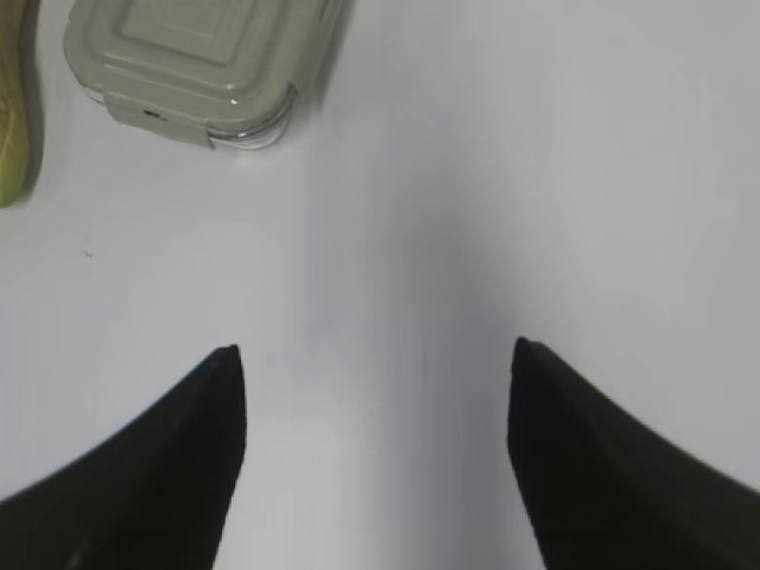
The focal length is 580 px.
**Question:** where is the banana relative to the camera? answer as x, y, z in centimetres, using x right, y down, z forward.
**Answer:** (-17.9, -6.6, 28.6)

